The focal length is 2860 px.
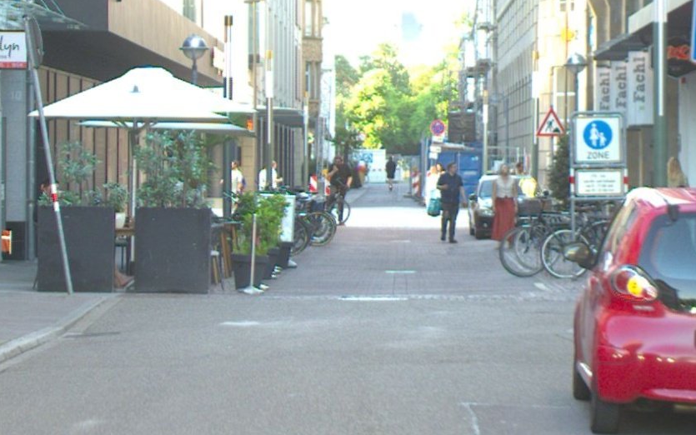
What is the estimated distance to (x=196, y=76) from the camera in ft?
128

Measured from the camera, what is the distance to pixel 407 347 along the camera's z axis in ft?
81.8

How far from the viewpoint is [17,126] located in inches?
1629

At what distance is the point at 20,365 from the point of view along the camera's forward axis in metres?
22.9

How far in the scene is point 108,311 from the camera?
1189 inches

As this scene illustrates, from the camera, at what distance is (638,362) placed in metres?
16.2
